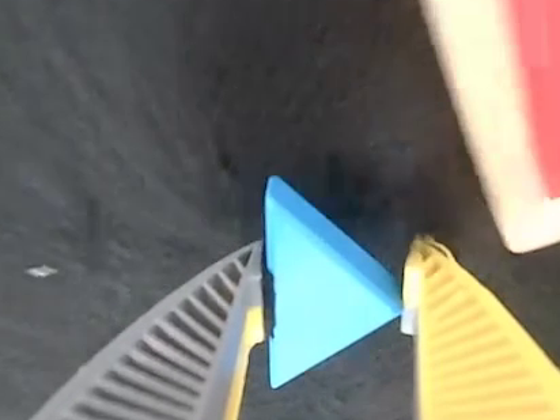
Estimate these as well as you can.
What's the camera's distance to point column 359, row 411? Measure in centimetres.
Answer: Approx. 16.0 centimetres.
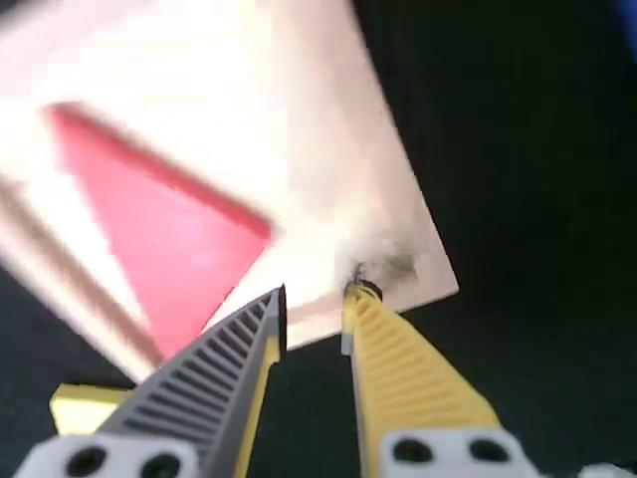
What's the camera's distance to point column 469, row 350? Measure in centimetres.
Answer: Approx. 15.9 centimetres.
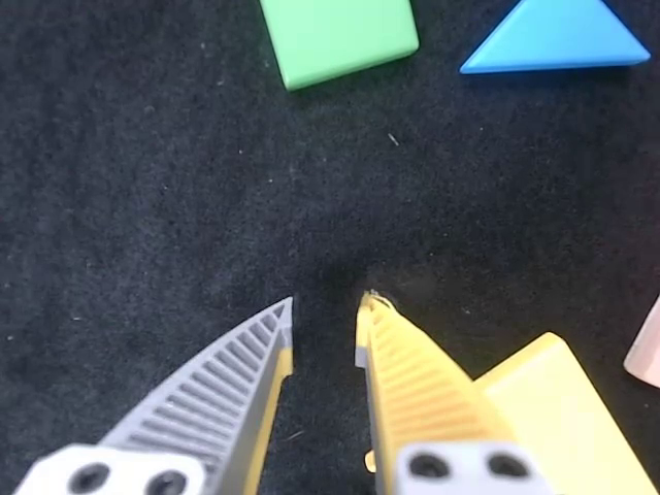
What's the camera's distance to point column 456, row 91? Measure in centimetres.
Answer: Approx. 13.7 centimetres.
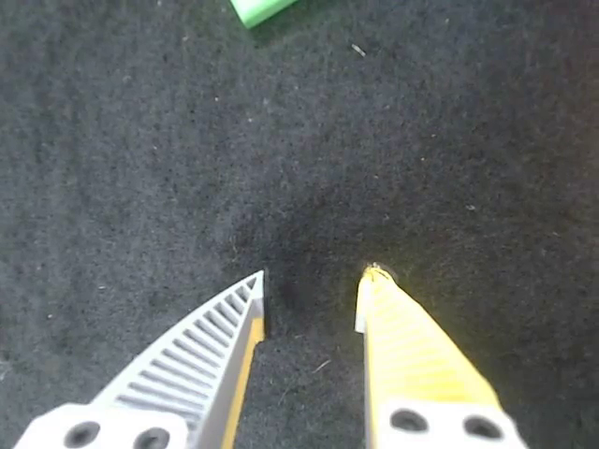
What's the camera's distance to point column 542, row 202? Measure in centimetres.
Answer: Approx. 12.6 centimetres.
